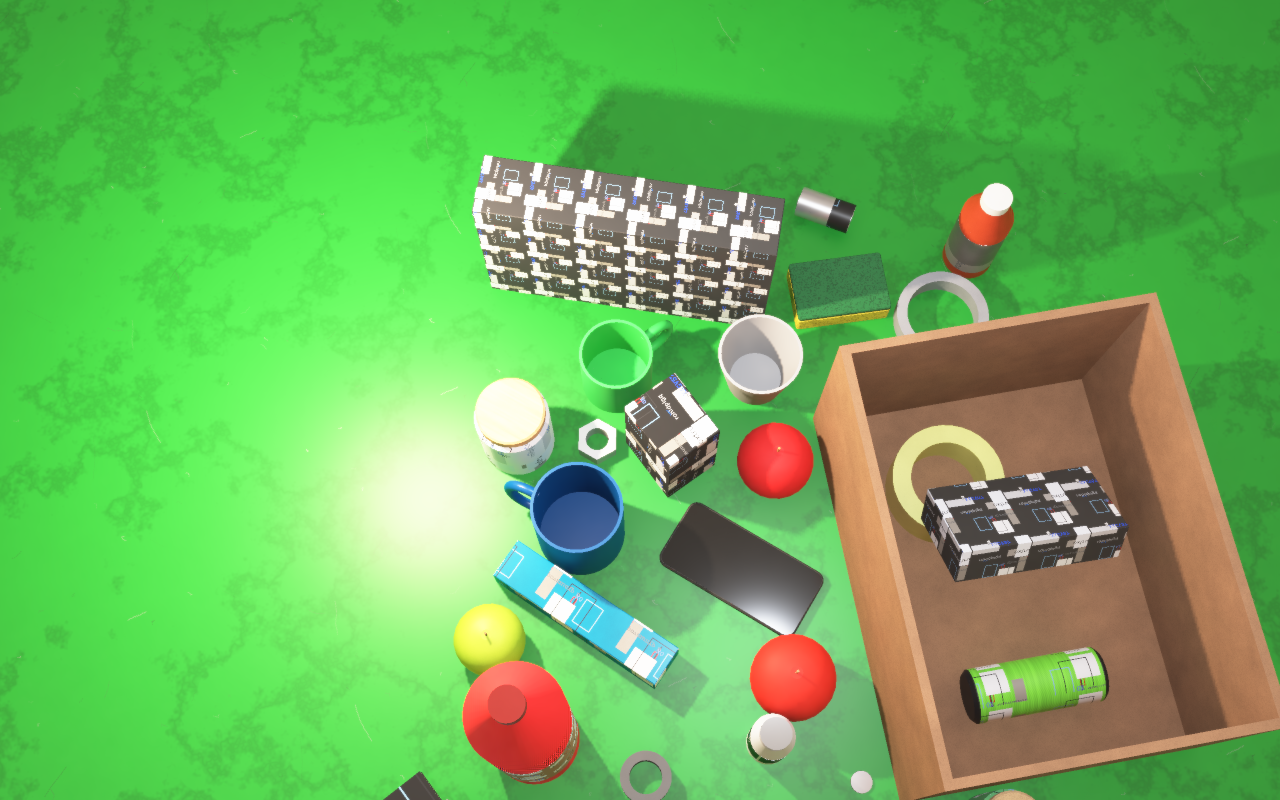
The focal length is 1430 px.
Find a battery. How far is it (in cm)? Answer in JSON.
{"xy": [824, 209], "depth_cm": 156.1}
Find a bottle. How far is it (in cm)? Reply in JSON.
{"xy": [770, 739], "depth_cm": 131.8}
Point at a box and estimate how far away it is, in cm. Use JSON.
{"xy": [586, 614], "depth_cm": 141.8}
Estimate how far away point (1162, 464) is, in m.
1.356
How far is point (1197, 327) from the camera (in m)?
1.550
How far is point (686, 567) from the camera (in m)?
1.461
